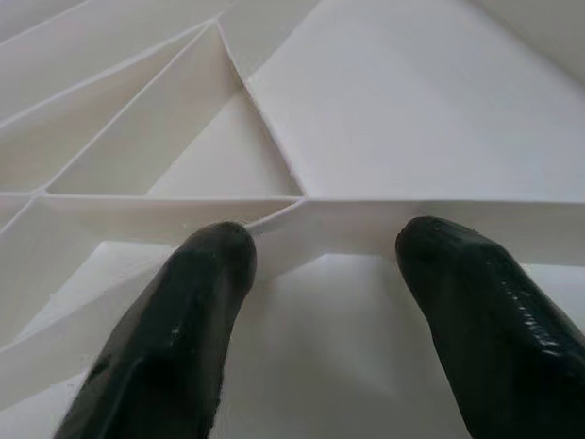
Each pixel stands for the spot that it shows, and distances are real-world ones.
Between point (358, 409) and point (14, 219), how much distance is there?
0.395 ft

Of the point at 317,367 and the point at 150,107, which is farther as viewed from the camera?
the point at 150,107

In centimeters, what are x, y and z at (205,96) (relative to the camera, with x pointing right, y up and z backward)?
(-3.5, 4.9, -15.3)

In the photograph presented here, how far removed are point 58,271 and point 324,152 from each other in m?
0.102

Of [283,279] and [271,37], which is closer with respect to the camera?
[283,279]

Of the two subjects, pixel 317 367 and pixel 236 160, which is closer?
pixel 317 367

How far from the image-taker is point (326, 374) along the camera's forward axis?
0.097 m

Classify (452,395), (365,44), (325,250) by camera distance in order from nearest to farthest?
(452,395) → (325,250) → (365,44)

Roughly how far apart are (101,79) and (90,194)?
0.168 feet

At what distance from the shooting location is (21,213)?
0.126 m

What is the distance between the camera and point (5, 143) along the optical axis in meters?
0.152

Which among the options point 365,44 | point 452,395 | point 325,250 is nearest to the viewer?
point 452,395

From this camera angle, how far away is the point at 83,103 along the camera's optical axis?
154 millimetres

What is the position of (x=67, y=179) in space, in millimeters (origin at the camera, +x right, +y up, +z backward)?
(-79, 14, -134)

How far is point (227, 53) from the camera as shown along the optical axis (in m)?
0.153

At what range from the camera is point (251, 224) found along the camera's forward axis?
10.8 centimetres

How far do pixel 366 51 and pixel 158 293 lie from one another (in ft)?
0.444

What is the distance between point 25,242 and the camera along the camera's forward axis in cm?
12.6

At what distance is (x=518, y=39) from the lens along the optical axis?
0.465 ft

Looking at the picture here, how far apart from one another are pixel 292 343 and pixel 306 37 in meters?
0.134

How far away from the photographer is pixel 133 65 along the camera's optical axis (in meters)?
0.156

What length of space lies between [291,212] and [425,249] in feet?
0.136

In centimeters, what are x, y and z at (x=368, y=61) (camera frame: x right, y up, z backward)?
(3.1, 6.4, -15.5)
